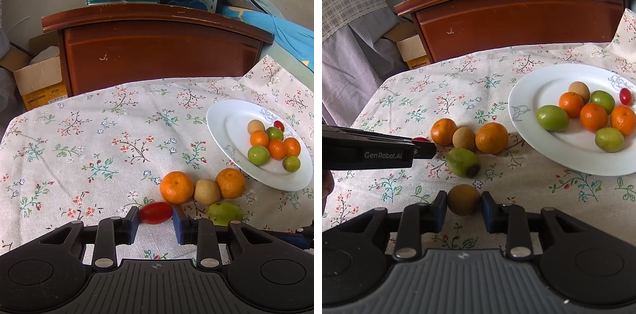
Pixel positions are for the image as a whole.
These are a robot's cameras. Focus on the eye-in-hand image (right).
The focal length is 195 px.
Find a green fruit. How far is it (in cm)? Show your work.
Position in the image: (463, 161)
Edge pixels: (447, 163), (480, 163)
Size in pixels = 480 - 447 = 33 px
Actual size ≈ 3.1 cm
Distance = focal length × actual size / size in pixels = 195 × 3.1 / 33 = 18.3 cm
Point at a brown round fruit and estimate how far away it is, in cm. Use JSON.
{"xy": [463, 200], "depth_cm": 13.4}
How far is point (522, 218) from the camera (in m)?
0.081
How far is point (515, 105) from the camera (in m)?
0.223
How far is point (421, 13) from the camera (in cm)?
31.9
